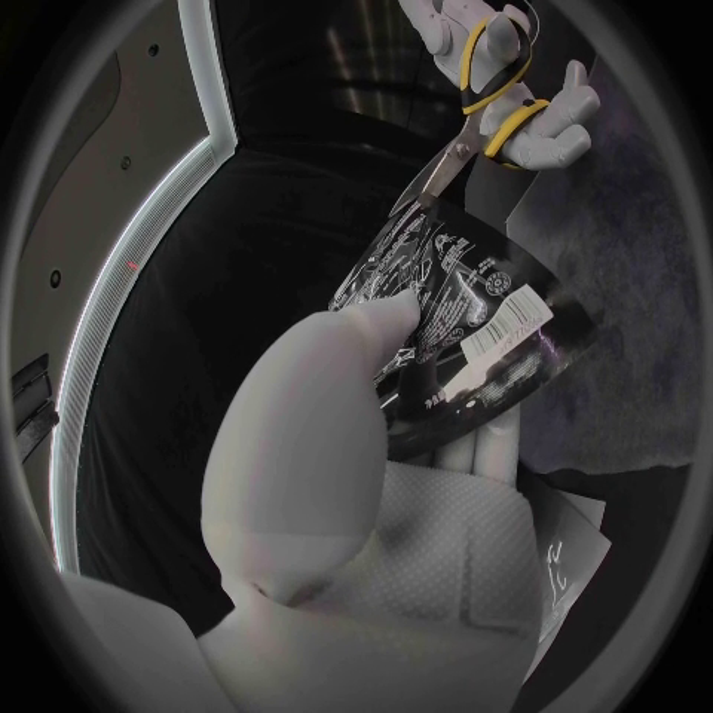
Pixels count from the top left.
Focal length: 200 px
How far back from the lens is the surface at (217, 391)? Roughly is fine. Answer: 63 cm.
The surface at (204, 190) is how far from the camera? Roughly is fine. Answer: 97 cm.
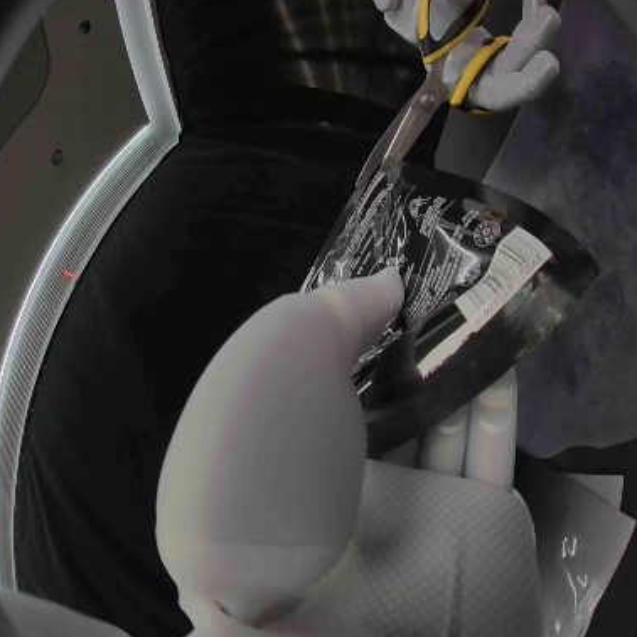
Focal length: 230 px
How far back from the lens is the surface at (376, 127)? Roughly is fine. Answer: 107 cm.
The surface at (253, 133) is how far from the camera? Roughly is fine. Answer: 120 cm.
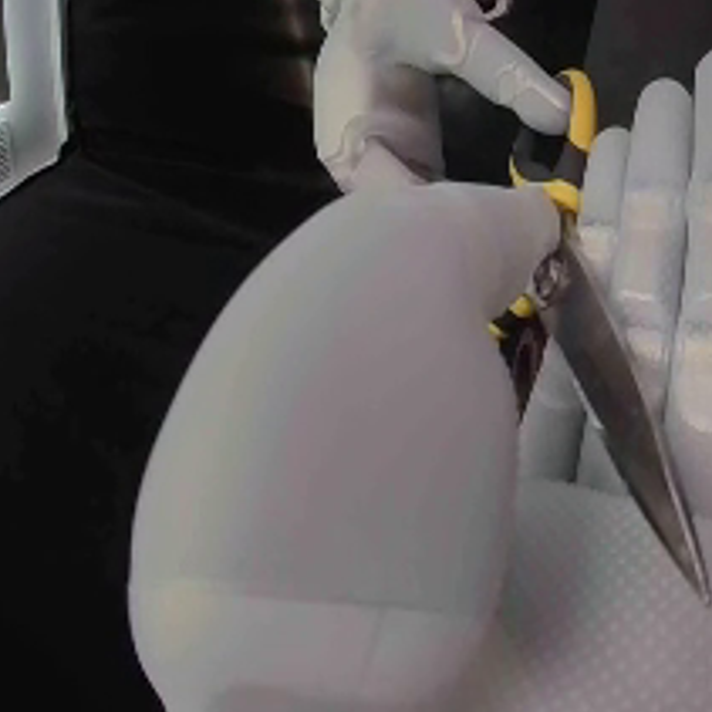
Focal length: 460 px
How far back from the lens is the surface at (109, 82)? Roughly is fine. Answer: 135 cm.
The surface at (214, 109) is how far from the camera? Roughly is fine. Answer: 134 cm.
